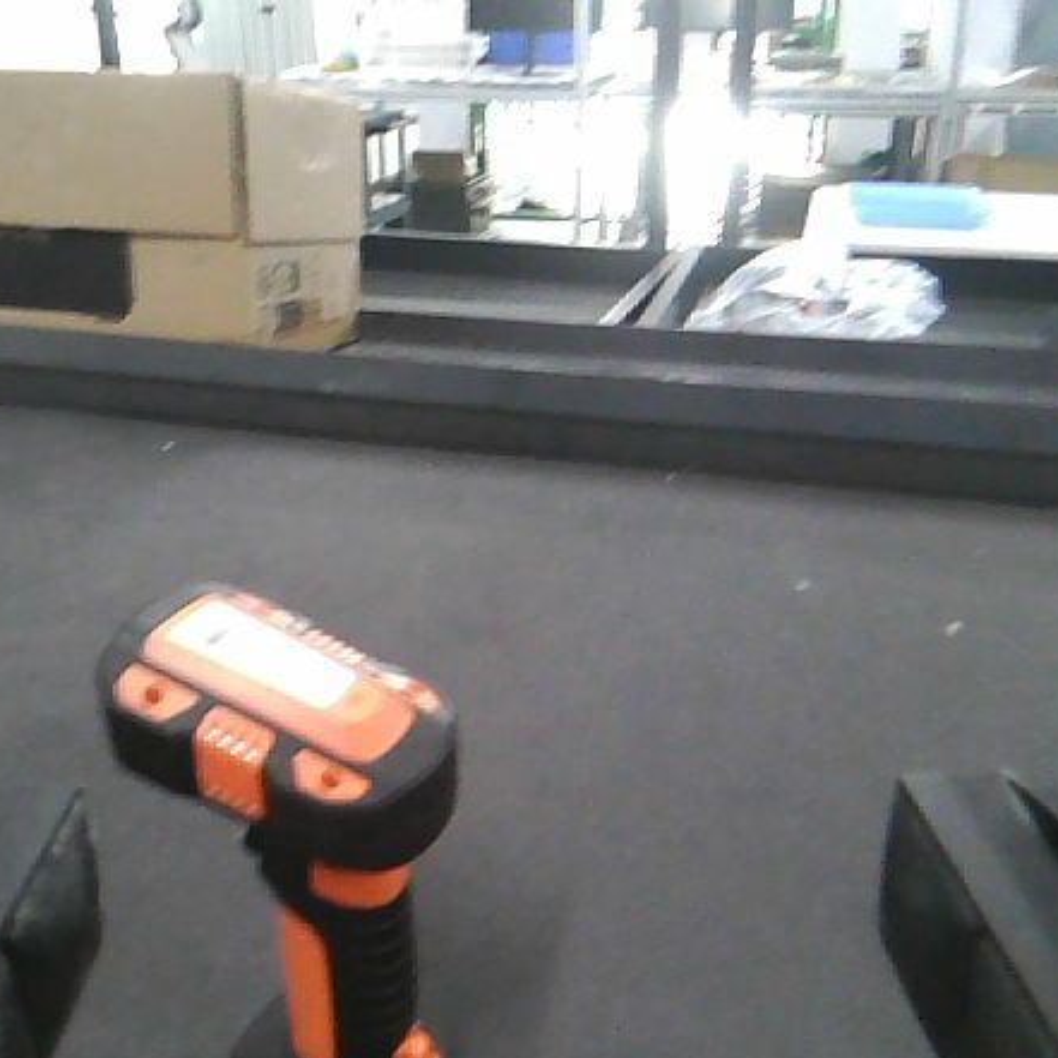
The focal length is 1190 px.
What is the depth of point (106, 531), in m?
0.866
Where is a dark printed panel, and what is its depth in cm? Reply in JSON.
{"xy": [15, 269], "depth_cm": 109.0}
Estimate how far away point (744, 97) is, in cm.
182.4
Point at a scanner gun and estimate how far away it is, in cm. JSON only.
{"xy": [313, 819], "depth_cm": 33.4}
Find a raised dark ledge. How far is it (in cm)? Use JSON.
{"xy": [670, 409], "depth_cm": 93.3}
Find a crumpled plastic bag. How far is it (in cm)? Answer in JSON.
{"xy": [814, 289], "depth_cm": 156.2}
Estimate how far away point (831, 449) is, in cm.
90.9
